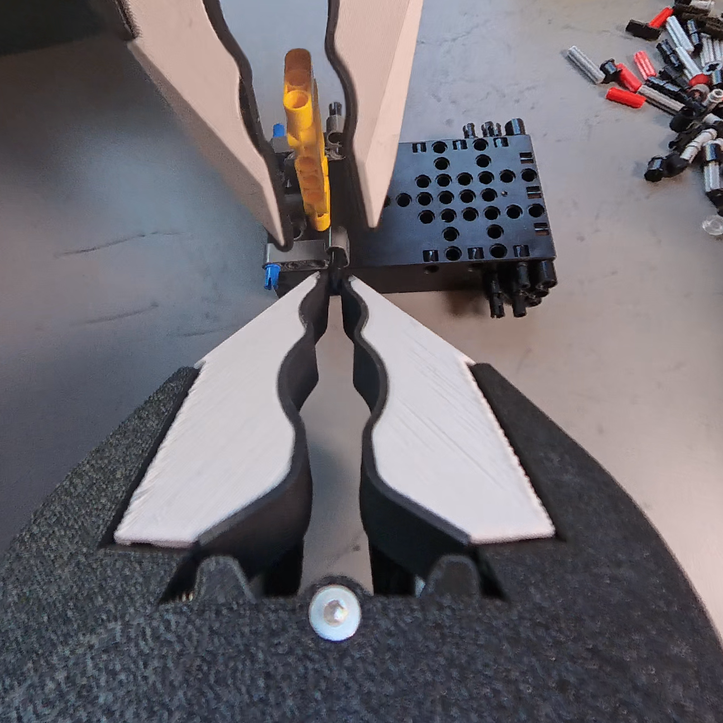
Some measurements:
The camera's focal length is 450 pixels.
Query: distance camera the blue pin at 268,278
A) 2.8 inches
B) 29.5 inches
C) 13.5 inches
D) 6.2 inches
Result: D
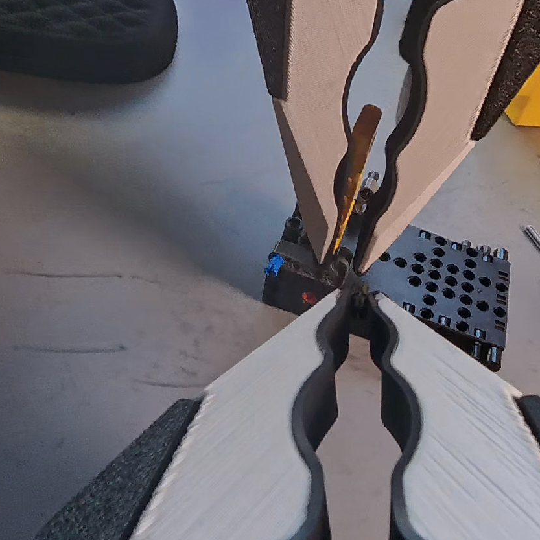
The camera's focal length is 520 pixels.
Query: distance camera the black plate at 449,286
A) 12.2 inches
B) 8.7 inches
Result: B
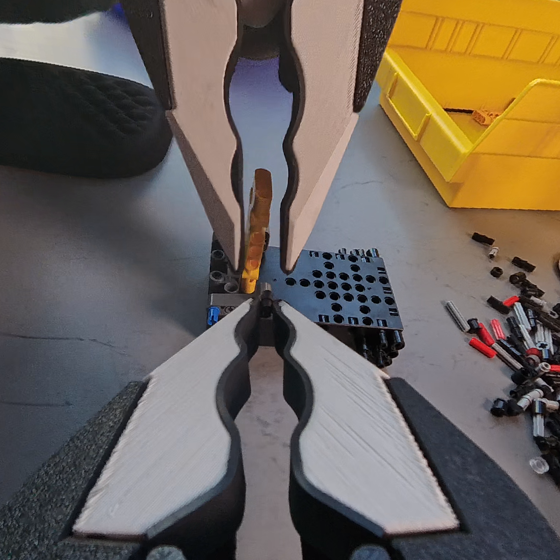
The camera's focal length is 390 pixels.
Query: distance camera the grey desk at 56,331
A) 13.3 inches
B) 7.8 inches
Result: B
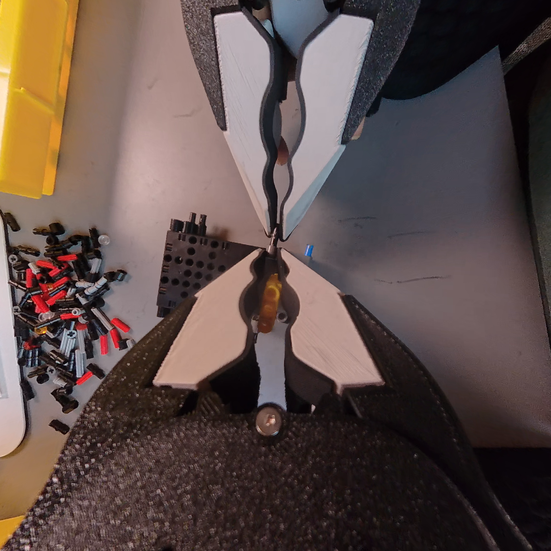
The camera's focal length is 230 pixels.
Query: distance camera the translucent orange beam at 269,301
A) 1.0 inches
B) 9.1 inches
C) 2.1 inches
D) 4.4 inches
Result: D
